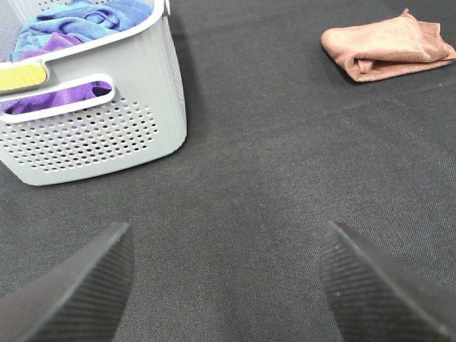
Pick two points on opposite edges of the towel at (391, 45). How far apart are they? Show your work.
Physical size ≈ 18.6 cm
Edges: (334, 61), (439, 33)
Size in pixels = √((439 − 334)² + (61 − 33)²) = 109 px
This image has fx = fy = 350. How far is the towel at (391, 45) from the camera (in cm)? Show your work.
Depth = focal length × physical size ÷ size in pixels = 350 × 18.6 ÷ 109 = 59.7 cm
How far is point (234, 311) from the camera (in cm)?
34.7
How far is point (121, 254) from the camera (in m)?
0.11
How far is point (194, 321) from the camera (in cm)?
34.4
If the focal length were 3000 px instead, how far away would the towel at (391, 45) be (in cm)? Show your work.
Depth = focal length × physical size ÷ size in pixels = 3000 × 18.6 ÷ 109 = 511.9 cm
